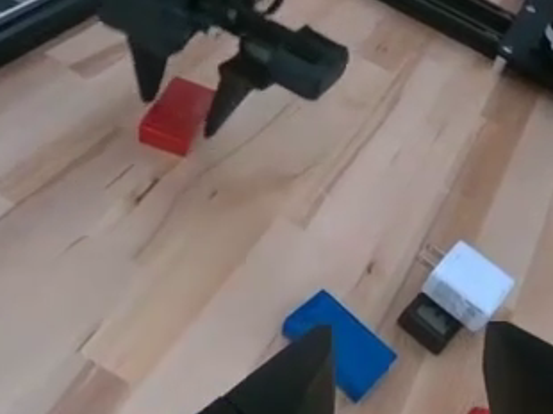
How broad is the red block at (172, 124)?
3.9 cm
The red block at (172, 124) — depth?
40.5 cm
